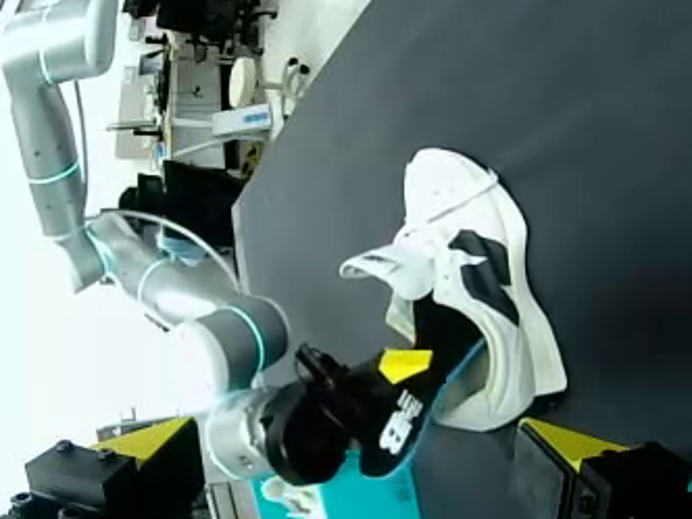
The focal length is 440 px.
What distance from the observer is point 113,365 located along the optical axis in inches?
111.45

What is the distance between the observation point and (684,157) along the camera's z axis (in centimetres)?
25.1

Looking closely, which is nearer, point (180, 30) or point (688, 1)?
point (688, 1)

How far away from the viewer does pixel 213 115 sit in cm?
305.5

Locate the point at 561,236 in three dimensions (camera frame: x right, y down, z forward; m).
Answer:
(0.191, -0.021, 0.359)

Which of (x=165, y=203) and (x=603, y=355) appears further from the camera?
(x=165, y=203)

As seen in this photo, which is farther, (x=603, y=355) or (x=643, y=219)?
(x=603, y=355)

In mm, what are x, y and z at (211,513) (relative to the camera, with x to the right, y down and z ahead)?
(-906, 1688, 2486)

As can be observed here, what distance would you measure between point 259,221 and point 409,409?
77.9 cm

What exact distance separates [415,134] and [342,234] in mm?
226

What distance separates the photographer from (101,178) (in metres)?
3.188

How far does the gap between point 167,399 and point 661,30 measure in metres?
3.347

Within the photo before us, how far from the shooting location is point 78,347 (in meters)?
2.747

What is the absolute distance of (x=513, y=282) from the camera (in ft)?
1.267

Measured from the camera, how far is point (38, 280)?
8.947 ft

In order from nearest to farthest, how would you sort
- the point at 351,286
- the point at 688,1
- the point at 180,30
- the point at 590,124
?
the point at 688,1, the point at 590,124, the point at 351,286, the point at 180,30

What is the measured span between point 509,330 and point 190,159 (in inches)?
139.33

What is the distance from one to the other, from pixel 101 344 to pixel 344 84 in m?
2.948

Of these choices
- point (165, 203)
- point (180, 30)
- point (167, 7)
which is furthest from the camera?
point (180, 30)

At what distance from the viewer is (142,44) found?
3.653 meters

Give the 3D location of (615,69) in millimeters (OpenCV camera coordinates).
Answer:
(225, -160, 294)

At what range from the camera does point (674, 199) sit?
26.3 centimetres

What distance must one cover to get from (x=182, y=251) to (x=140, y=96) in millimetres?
1984
